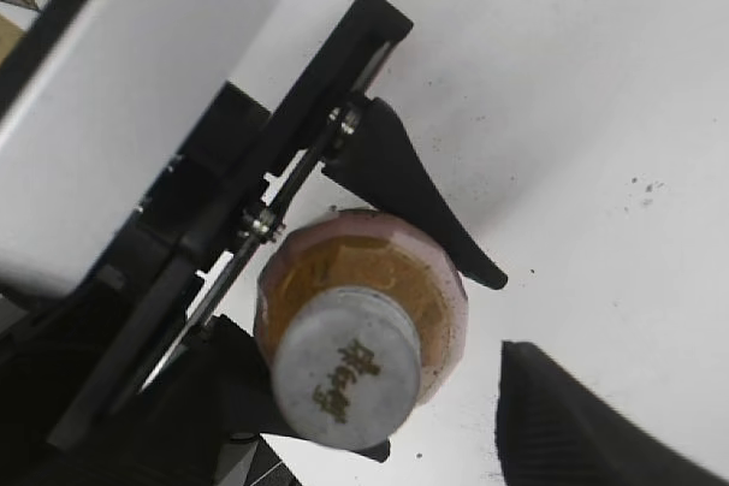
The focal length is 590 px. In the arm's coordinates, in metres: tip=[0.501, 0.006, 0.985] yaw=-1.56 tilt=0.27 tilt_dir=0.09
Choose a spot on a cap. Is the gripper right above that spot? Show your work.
Cap: at (345, 371)
Spot straight below the gripper: (361, 390)
Offset right in the image ≈ -0.003 m
Offset up in the image ≈ 0.009 m
Image right, in the arm's axes = (cos(yaw), sin(yaw)) = (cos(-1.56), sin(-1.56)) = (0.011, -1.000)
Image up, in the arm's axes = (-sin(yaw), cos(yaw)) = (1.000, 0.011)
Move = offset right · image right + offset up · image up = -0.003 · (0.011, -1.000) + 0.009 · (1.000, 0.011) = (0.009, 0.003) m
Goal = tip + move = (0.501, 0.006) + (0.009, 0.003) = (0.510, 0.009) m
Length of the move = √(0.009² + 0.003²) = 0.009 m
Lined up (within 0.02 m)? 0.009 < 0.02, so yes
